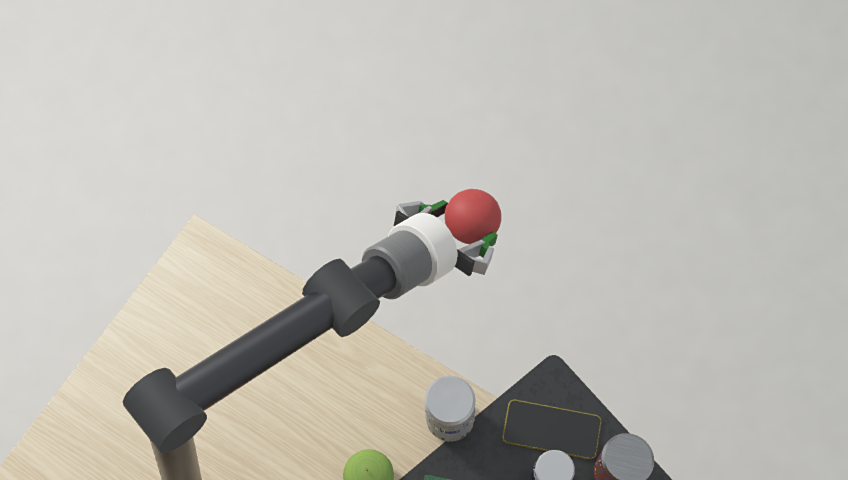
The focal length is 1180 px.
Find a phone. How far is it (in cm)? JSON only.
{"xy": [552, 429], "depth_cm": 177.8}
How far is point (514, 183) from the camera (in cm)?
276.1
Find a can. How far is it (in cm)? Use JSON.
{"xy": [450, 408], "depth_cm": 169.0}
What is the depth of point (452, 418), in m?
1.684
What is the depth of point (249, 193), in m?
2.768
